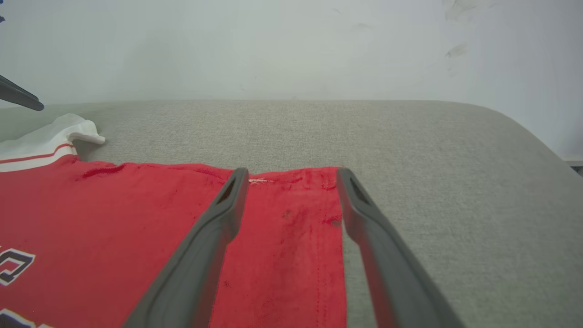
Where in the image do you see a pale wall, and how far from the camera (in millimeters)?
(273, 46), 479 millimeters

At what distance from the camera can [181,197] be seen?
195 mm

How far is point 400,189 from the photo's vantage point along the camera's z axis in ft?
0.646

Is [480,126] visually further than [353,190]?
Yes

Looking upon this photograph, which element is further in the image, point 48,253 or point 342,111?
point 342,111

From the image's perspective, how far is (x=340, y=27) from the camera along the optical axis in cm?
44.5

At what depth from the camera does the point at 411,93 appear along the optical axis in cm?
51.6

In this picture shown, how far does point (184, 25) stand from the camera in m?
0.464

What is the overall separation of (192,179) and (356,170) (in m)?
0.157

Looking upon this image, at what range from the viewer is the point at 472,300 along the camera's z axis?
0.433 feet

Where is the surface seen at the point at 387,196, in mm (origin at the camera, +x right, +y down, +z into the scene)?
(85, 30, 192)

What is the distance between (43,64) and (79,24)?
18.7 cm

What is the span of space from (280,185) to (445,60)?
493 millimetres

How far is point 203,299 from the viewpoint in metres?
0.060

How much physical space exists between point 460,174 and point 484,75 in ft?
1.398

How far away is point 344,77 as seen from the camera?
1.665 ft

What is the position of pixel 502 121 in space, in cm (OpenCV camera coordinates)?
(29.8, -5.6, 29.6)
